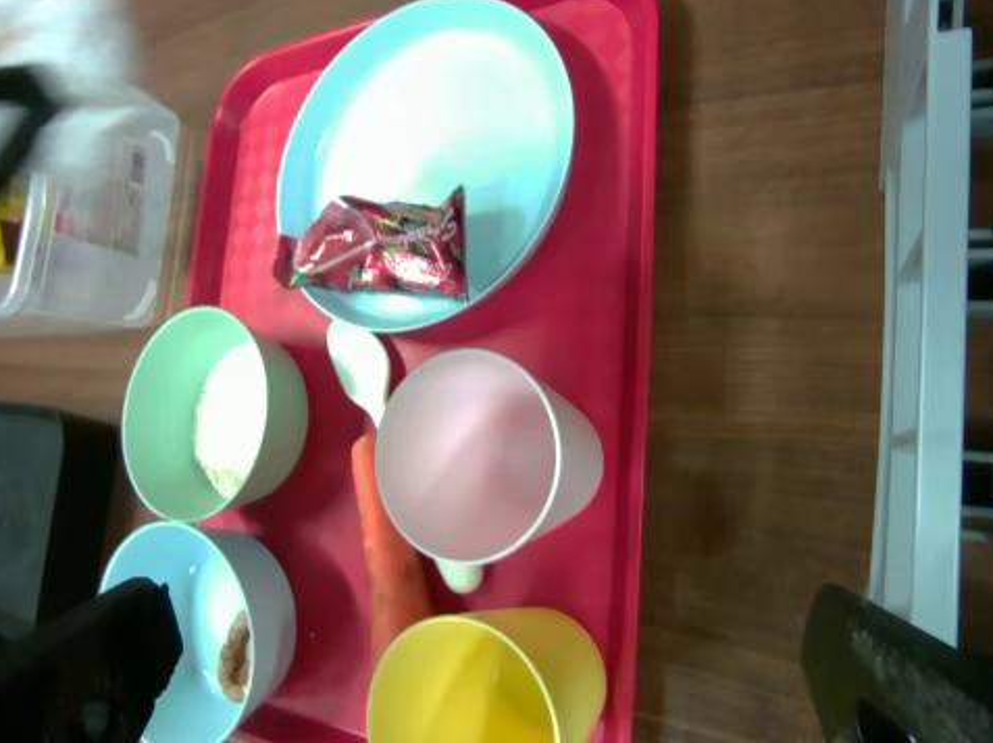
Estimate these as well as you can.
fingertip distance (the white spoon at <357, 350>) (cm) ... 28.3
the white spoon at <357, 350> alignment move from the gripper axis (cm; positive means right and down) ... (-7.0, 7.3)
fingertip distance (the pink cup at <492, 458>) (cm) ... 21.4
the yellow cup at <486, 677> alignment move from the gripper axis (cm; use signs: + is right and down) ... (0.1, 17.6)
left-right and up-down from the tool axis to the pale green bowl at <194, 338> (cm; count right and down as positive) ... (-17.8, 8.4)
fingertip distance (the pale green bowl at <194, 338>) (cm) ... 36.6
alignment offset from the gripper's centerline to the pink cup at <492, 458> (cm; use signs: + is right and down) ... (0.3, 9.5)
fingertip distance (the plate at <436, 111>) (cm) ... 33.3
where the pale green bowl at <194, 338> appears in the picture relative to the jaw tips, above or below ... above
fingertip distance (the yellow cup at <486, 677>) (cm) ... 22.6
